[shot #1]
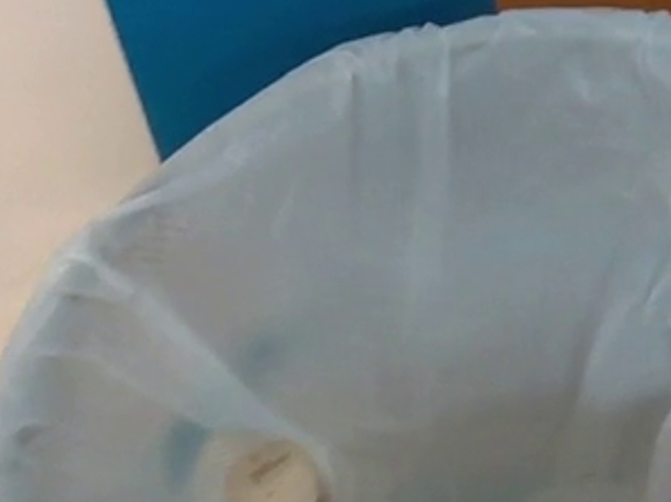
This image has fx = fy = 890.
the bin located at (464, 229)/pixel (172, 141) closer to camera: the bin located at (464, 229)
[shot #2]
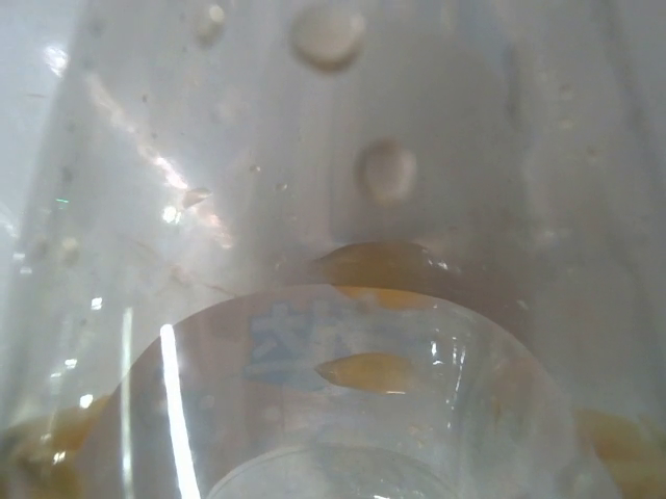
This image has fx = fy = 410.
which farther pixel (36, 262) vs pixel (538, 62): pixel (36, 262)
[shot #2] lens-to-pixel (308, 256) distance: 99 mm
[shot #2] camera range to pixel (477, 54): 79 mm
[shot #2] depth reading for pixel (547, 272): 94 mm
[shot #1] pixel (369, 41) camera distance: 273 mm
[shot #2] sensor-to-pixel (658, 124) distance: 79 mm
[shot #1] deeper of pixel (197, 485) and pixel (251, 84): pixel (251, 84)
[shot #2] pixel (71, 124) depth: 96 mm
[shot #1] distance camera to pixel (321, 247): 297 mm
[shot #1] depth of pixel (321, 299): 313 mm
